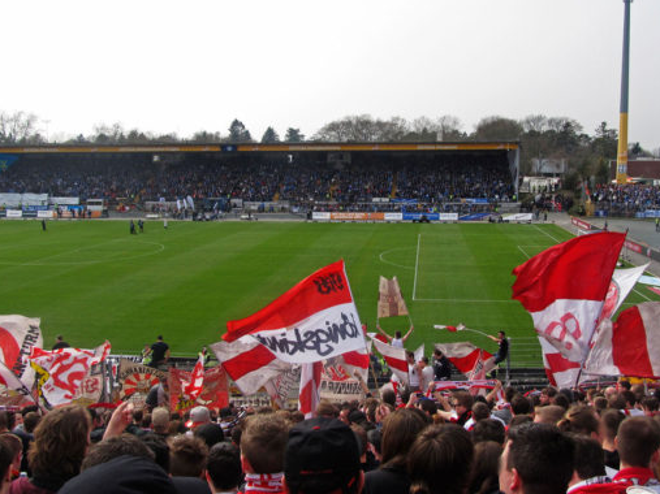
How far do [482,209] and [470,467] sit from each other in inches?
2388

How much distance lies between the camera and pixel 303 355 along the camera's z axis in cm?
1038

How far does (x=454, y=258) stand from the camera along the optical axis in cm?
3630

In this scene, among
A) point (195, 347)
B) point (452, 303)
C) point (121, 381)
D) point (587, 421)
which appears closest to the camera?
point (587, 421)

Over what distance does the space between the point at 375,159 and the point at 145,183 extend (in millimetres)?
30029

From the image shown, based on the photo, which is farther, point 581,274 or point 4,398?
point 4,398

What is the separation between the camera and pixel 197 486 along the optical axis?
11.1 feet

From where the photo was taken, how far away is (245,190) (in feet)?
241

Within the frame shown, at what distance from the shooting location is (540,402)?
28.8 feet

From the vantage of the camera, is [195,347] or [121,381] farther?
[195,347]

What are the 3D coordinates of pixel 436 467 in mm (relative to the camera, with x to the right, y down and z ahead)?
(574, 1184, 3157)

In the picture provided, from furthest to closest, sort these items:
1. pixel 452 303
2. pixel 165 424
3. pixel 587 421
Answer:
1. pixel 452 303
2. pixel 165 424
3. pixel 587 421

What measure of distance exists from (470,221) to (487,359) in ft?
152

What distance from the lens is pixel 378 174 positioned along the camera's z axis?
74.6 m

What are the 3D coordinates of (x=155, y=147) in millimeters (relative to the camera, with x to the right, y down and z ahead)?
(-21828, -12486, 74700)

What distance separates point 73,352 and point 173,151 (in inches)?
2669

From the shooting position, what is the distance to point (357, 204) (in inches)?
2625

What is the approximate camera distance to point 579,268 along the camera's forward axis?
10.8 meters

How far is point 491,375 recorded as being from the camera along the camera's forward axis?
52.2ft

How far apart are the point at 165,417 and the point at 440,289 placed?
21.6 meters

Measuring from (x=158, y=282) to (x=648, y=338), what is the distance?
77.5 ft

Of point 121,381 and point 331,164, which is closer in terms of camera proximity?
point 121,381

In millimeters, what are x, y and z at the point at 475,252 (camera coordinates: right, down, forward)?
(9510, 379, 38215)
